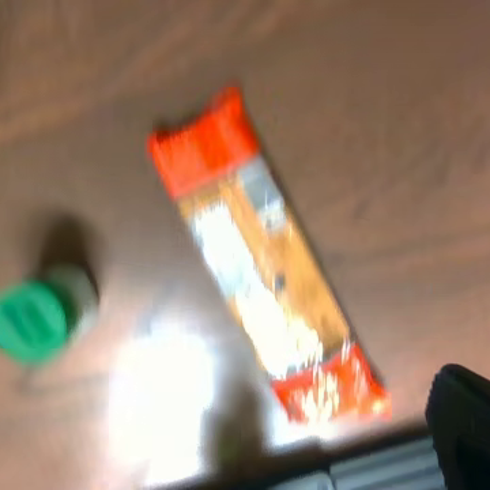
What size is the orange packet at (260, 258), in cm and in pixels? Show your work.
Actual span ≈ 29.2 cm
Edge pixels: (194, 122), (337, 415)
Span in pixels = sqrt((337 - 194)^2 + (415 - 122)^2) = 326 px
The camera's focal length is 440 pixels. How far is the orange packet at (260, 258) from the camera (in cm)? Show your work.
Depth = focal length * actual span / span in pixels = 440 * 29.2 / 326 = 39.4 cm
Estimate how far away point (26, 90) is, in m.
0.409
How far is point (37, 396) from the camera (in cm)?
44.8
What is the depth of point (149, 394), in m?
0.436
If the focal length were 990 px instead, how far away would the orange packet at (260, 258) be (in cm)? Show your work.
Depth = focal length * actual span / span in pixels = 990 * 29.2 / 326 = 88.7 cm
